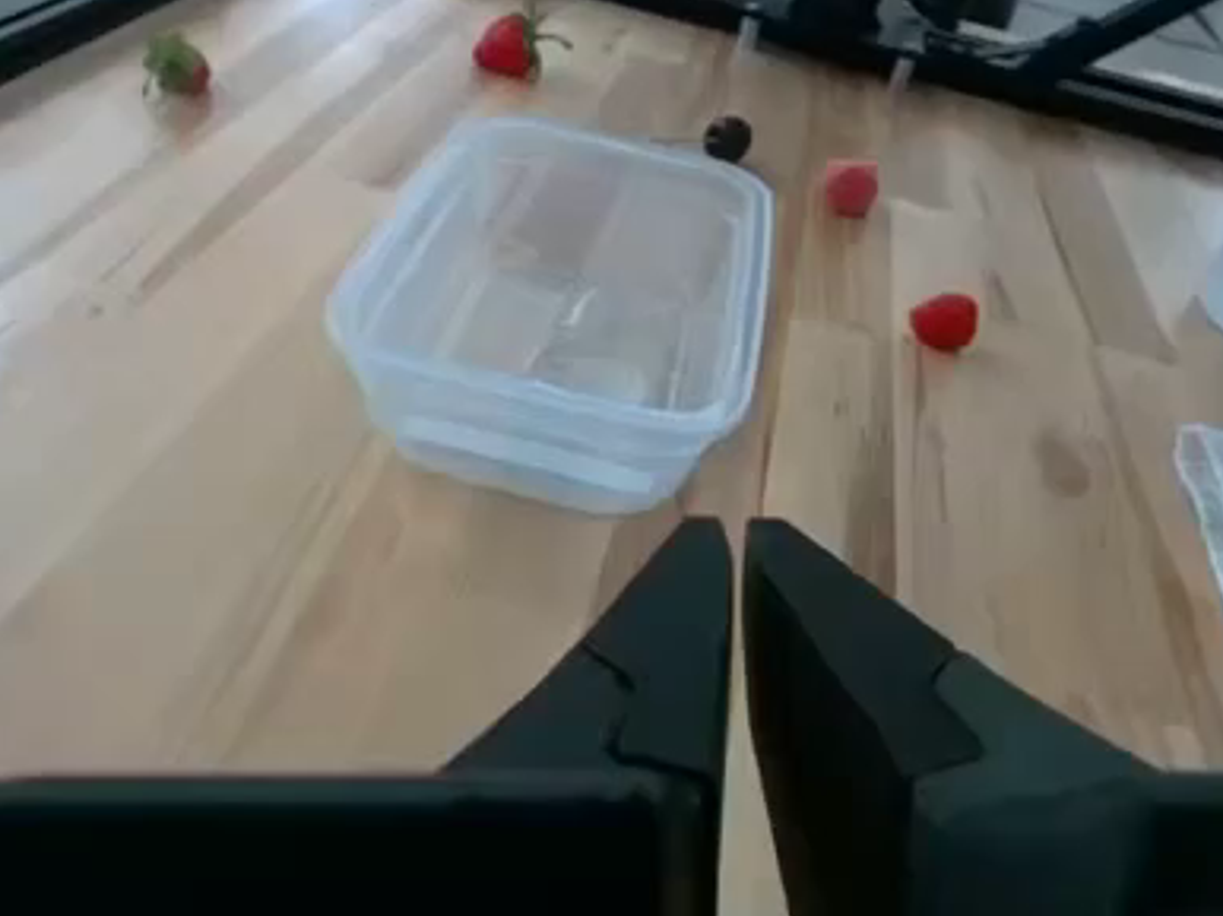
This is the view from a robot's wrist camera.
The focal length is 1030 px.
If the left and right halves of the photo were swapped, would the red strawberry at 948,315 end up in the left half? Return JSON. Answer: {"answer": "yes"}
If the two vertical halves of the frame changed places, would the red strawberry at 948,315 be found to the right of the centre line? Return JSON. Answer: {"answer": "no"}
